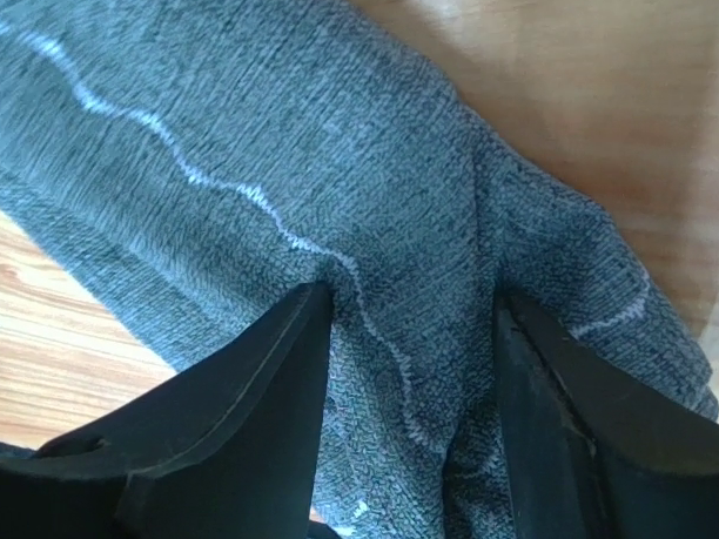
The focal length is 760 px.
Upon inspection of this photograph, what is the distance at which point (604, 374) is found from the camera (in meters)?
0.098

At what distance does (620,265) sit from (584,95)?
3.2 centimetres

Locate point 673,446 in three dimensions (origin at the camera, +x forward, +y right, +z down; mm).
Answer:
(72, 31, 17)

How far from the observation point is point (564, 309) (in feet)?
0.460

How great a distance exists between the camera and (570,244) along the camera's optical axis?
138mm

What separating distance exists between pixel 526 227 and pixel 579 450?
0.228 feet

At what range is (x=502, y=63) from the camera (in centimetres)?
12.9

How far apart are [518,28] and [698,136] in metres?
0.036

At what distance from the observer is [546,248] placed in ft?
0.456

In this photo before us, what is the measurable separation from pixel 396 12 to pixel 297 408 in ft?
0.227

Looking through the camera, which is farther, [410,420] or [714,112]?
[410,420]

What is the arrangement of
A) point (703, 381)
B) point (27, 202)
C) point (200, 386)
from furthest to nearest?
point (27, 202), point (703, 381), point (200, 386)

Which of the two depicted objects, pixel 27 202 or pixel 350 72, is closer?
pixel 350 72

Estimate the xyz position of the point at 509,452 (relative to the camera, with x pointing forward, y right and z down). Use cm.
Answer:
(12.9, 2.6, 3.1)

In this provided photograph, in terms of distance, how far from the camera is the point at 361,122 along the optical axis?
0.133 metres

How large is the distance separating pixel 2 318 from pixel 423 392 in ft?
0.422

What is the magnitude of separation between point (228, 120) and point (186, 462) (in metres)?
0.083

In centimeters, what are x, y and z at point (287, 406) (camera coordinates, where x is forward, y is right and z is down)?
(10.5, -0.9, 1.8)

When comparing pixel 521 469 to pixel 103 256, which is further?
pixel 103 256

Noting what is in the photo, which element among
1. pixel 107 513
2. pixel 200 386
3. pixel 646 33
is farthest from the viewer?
pixel 646 33

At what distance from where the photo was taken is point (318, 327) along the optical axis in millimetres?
133

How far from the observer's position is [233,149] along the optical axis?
143mm

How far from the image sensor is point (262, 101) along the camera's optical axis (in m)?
0.136
